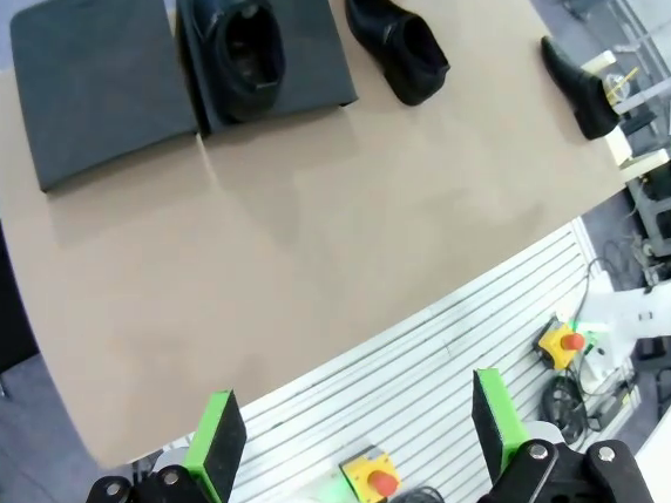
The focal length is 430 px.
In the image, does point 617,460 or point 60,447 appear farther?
point 60,447

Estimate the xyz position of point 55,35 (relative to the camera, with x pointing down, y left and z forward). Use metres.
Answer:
(-0.277, 0.356, 0.406)

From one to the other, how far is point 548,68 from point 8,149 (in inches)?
41.82

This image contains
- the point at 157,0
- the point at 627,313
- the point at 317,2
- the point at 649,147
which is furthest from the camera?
the point at 649,147

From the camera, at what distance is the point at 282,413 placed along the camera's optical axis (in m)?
0.66

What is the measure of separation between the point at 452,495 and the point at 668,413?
688 millimetres

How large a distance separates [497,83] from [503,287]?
0.42 m

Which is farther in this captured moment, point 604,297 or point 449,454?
point 604,297

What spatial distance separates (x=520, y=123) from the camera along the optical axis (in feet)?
2.52

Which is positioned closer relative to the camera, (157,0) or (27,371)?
(157,0)

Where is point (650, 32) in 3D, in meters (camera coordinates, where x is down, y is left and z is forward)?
(-2.090, -2.886, 2.778)

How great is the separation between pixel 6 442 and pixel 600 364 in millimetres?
1850

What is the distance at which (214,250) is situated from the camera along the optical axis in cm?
53.7

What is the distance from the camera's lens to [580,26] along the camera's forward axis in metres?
2.55

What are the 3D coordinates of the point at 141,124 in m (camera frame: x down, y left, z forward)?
(-0.155, 0.235, 0.465)

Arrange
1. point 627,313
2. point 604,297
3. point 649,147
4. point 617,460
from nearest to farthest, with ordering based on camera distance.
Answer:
point 617,460 → point 627,313 → point 604,297 → point 649,147

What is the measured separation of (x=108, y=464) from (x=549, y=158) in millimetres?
925

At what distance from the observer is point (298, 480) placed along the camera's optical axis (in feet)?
2.11

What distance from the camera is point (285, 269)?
0.56 metres

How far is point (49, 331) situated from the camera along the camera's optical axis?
0.45 meters

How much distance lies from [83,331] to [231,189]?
270mm

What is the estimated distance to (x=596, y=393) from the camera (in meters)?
0.88

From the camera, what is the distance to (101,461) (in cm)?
43.6
